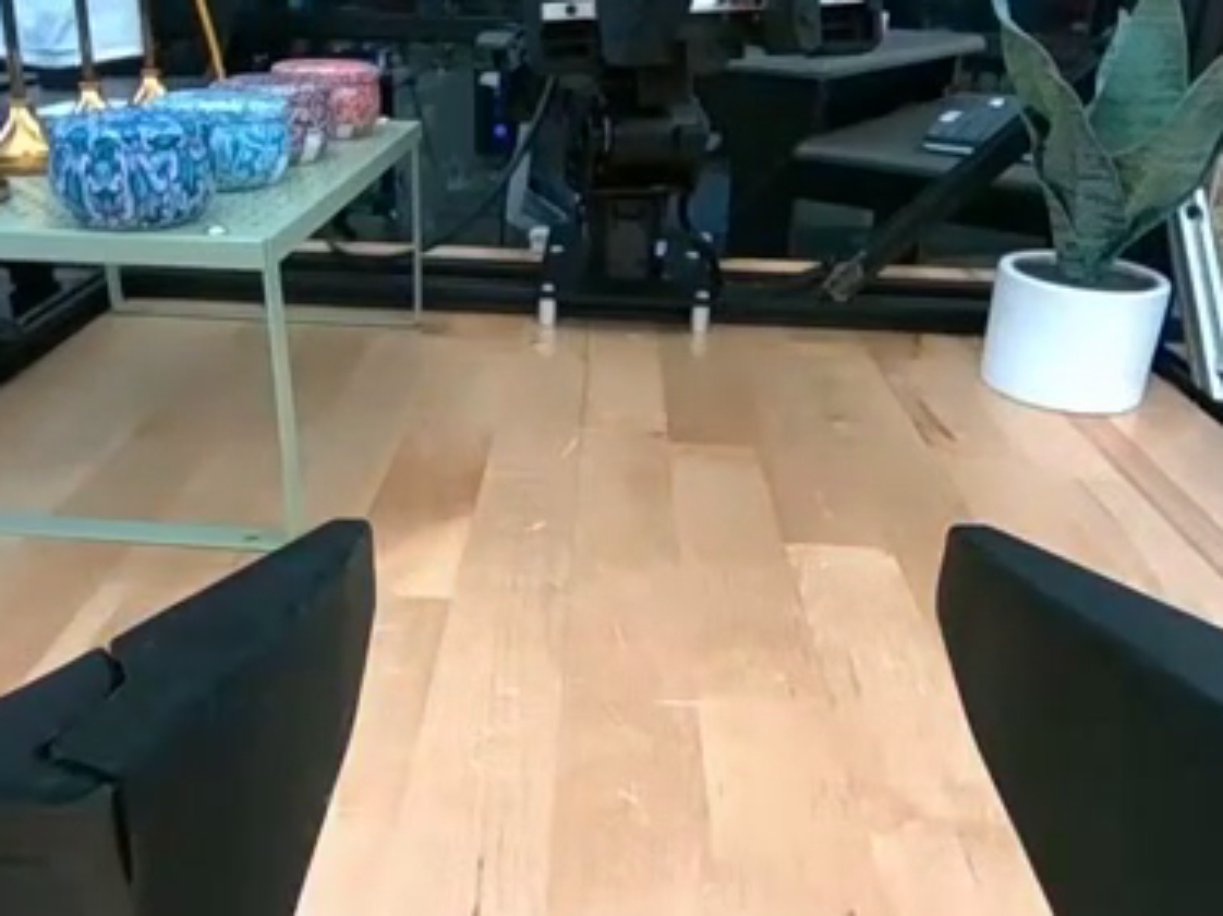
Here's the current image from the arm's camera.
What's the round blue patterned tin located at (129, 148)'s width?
Around 59 mm
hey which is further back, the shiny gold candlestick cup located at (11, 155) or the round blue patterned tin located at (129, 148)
The shiny gold candlestick cup
